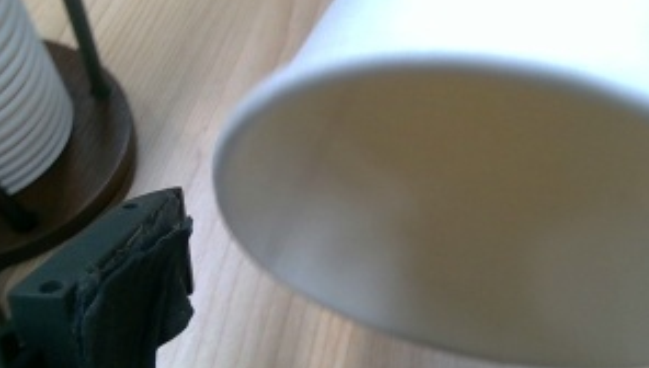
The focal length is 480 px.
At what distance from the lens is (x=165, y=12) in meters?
0.26

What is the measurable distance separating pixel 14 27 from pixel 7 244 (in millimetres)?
72

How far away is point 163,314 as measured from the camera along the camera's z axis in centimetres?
7.7

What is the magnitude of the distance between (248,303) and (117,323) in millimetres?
113

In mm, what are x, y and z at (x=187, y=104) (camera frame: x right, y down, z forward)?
(-63, -37, 224)

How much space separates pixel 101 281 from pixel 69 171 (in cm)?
14.0

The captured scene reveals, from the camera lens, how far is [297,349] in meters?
0.17

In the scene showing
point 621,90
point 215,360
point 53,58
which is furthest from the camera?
point 53,58

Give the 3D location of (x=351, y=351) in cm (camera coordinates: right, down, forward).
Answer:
(1.0, 6.1, 17.1)

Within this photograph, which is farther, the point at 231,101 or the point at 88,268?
the point at 231,101

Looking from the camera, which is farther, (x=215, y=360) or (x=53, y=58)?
(x=53, y=58)

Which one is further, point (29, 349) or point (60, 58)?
point (60, 58)

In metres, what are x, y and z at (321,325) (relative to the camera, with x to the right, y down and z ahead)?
(-0.001, 0.052, 0.175)

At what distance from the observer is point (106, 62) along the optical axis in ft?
0.76

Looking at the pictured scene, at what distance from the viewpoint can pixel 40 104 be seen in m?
0.17

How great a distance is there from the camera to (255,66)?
0.24 metres

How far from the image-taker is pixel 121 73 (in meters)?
0.23

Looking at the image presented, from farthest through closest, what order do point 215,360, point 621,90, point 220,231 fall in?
point 220,231, point 215,360, point 621,90

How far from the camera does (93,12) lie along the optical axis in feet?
0.82

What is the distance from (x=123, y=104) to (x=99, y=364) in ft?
0.54

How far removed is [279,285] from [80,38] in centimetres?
11.7

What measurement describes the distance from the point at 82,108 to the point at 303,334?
12.9 cm

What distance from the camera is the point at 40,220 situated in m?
0.17
